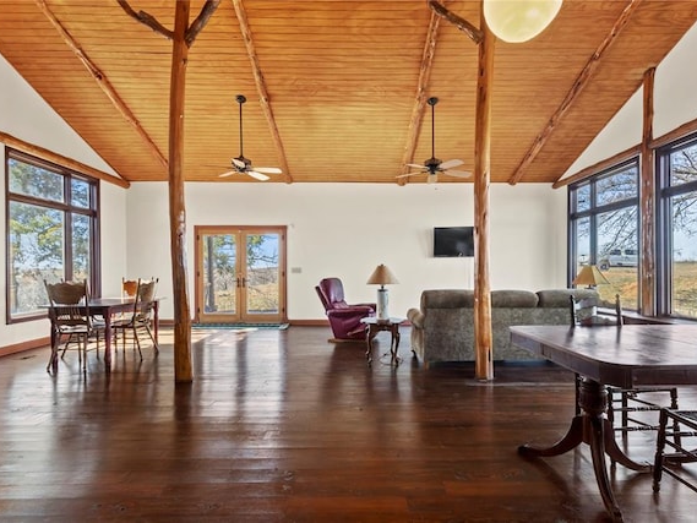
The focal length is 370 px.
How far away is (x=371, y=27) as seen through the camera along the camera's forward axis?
479cm

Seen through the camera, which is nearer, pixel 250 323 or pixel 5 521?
pixel 5 521

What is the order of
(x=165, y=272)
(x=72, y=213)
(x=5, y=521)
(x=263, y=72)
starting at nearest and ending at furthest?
(x=5, y=521)
(x=263, y=72)
(x=72, y=213)
(x=165, y=272)

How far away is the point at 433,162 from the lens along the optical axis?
5.33 meters

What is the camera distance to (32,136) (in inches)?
227

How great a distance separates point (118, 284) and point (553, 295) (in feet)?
26.7

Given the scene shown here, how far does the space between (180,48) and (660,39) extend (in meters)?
5.99

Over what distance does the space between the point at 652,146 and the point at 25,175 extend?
9182mm

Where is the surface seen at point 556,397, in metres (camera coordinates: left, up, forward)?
(-1.89, -1.24, 3.34)

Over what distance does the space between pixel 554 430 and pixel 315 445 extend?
1726mm

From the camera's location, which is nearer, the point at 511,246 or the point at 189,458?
the point at 189,458

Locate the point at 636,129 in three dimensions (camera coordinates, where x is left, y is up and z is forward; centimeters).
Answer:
(-440, 202, 560)

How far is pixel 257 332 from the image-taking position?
6952mm

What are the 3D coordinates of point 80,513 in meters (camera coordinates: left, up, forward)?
(1.32, -1.24, 1.87)

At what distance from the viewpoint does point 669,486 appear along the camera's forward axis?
2.00m

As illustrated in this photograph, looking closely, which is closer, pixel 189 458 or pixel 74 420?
pixel 189 458

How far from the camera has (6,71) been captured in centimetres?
537

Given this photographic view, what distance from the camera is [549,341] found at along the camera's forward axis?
6.76 feet

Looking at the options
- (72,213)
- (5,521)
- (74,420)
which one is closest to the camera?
(5,521)

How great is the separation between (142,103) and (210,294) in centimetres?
390

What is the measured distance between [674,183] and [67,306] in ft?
25.8

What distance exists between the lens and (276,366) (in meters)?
4.51

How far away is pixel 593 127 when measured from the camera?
6423 mm
